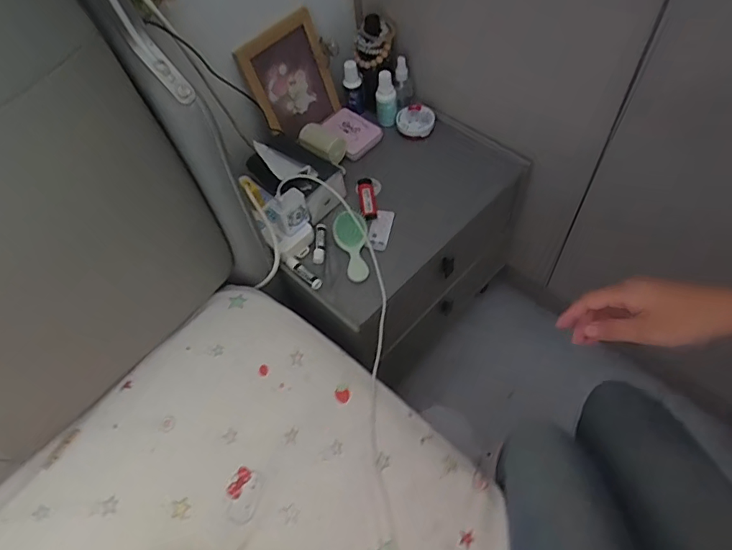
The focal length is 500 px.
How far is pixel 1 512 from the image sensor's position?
578 mm

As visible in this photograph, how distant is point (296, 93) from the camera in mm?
861

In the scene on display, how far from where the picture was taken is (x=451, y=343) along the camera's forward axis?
115.0cm

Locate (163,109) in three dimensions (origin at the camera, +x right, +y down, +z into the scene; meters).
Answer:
(-0.200, -0.163, 0.492)

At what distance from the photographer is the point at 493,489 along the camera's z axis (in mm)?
563

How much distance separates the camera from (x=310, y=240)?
788 mm

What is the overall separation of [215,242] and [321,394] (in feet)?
0.780

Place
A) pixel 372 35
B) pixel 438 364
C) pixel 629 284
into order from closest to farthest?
1. pixel 629 284
2. pixel 372 35
3. pixel 438 364

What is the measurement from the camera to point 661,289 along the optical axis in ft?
1.366

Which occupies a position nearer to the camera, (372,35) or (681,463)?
(681,463)

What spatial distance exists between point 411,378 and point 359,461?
645mm

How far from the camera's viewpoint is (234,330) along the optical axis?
2.206 ft

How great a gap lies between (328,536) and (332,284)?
341mm

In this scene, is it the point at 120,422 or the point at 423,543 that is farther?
the point at 120,422

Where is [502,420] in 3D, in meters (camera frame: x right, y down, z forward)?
(0.329, 0.352, 1.202)

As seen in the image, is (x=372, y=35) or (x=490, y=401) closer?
(x=372, y=35)

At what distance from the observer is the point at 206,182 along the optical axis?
56.0 cm

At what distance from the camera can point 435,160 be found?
887mm

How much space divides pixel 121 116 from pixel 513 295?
84.4 centimetres

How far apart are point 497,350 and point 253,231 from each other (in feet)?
2.268

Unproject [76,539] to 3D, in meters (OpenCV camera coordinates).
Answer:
(-0.326, 0.298, 0.562)

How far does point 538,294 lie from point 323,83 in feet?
2.012

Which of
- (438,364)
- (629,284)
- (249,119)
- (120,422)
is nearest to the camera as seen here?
(629,284)
